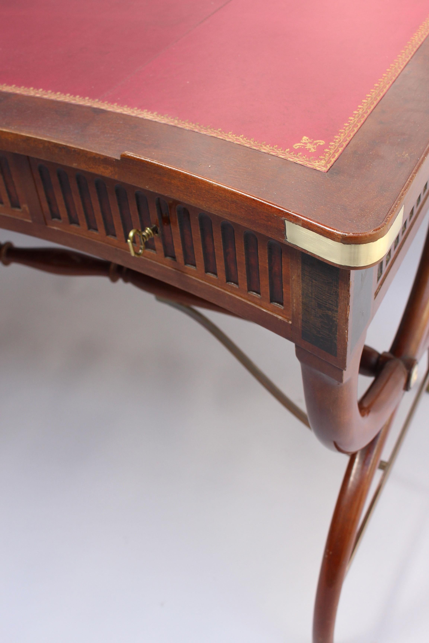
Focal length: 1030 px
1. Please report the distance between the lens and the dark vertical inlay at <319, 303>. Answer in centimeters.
96.3 centimeters from the camera.
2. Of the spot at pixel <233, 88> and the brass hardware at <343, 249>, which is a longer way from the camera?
The spot at pixel <233, 88> is more distant.
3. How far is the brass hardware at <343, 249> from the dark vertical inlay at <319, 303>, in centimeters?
Roughly 9.7 centimeters.
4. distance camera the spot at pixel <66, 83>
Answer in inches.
Somewhere near 43.9 inches.
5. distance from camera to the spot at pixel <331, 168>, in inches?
37.2 inches or so.
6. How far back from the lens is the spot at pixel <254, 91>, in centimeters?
That's 105.8 centimeters.
